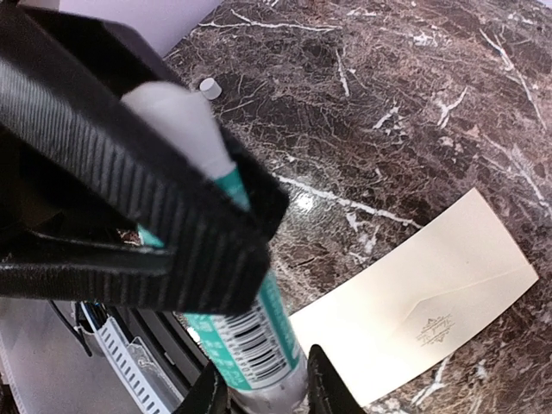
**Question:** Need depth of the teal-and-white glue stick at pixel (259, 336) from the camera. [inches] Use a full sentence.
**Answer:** The teal-and-white glue stick at pixel (259, 336) is at a depth of 2 inches.

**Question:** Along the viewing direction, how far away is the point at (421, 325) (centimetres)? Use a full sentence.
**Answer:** The point at (421, 325) appears at a camera distance of 22 centimetres.

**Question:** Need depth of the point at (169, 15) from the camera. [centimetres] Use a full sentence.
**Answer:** The point at (169, 15) sits 46 centimetres from the camera.

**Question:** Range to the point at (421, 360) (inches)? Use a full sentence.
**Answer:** The z-distance from the camera to the point at (421, 360) is 8 inches.

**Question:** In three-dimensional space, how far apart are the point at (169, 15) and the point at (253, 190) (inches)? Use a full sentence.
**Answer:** The vector from the point at (169, 15) to the point at (253, 190) has a length of 22 inches.

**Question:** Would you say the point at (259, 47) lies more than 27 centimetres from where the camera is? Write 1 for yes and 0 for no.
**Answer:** 1

